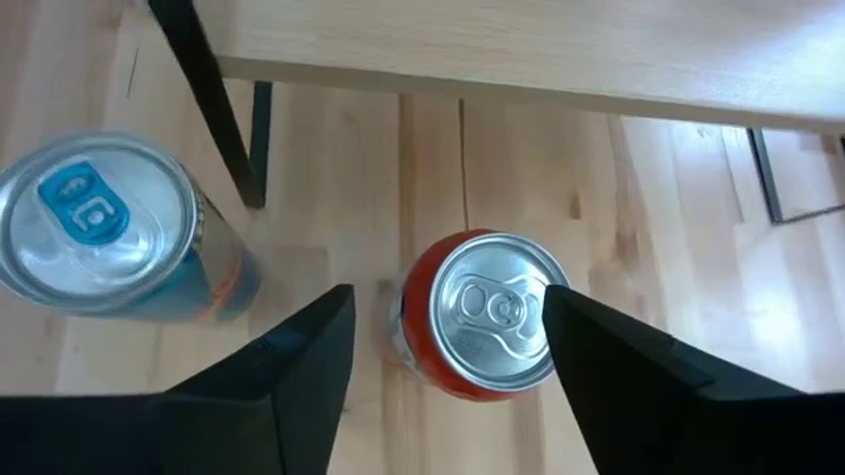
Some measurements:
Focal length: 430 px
Operator: If a reach ended at the red can at (x=485, y=330) instead of the blue-tabbed silver can at (x=99, y=231), which way must the arm go to fix it, right or left?
Robot: Left.
Operator: Would rotating the camera to the right push the blue-tabbed silver can at (x=99, y=231) further from the centre of view?
Robot: Yes.
